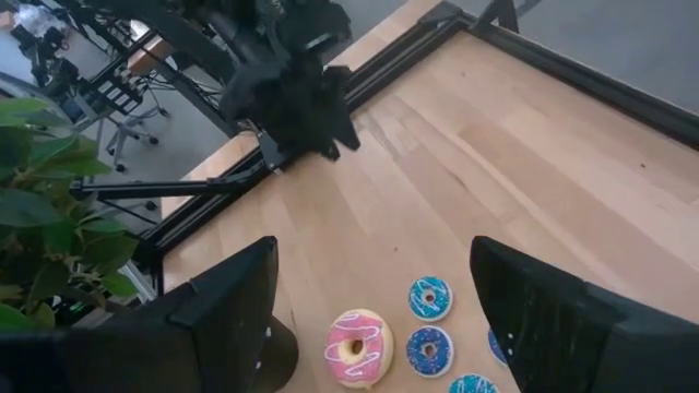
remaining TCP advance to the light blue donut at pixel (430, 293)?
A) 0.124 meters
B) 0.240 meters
B
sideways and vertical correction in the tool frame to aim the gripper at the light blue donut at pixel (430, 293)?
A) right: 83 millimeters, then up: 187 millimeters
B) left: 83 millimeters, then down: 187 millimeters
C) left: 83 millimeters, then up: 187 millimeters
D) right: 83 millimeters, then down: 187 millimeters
D
